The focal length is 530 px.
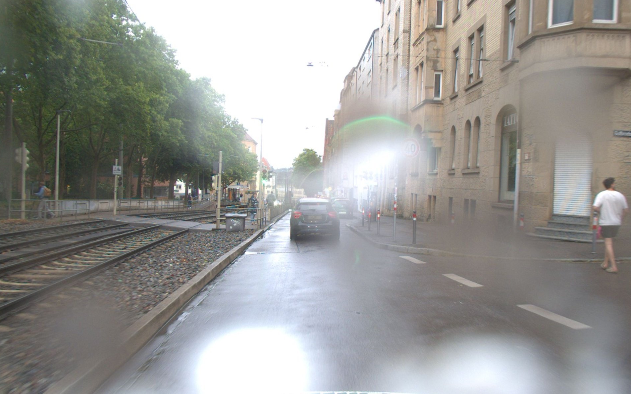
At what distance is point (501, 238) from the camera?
53.0ft

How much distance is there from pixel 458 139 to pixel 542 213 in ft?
28.1

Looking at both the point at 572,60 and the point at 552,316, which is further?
the point at 572,60

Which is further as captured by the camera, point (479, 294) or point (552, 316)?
point (479, 294)

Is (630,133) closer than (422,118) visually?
Yes

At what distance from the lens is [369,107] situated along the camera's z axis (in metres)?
55.8

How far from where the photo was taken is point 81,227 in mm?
23141

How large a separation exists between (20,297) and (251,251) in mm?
6868

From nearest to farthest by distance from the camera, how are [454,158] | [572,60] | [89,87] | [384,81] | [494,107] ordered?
[572,60]
[494,107]
[454,158]
[89,87]
[384,81]

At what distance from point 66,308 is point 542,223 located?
12.8 meters

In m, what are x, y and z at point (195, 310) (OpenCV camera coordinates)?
(-1.67, 1.50, 7.44)

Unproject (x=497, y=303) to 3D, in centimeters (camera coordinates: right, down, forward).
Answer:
(265, 148, 776)

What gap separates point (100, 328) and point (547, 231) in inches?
497

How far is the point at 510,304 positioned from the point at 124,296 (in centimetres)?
581

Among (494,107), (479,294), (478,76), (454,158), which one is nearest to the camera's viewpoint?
(479,294)

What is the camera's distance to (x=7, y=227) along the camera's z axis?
20690mm

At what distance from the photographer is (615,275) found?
32.3 feet

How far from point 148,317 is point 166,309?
27 cm

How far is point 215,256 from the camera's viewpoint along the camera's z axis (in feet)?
43.2

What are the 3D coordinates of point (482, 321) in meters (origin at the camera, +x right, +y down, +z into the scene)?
(2.11, 1.49, 6.71)

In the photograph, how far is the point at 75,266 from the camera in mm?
12247

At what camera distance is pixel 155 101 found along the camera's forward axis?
1598 inches

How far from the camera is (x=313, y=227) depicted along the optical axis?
18.1 metres
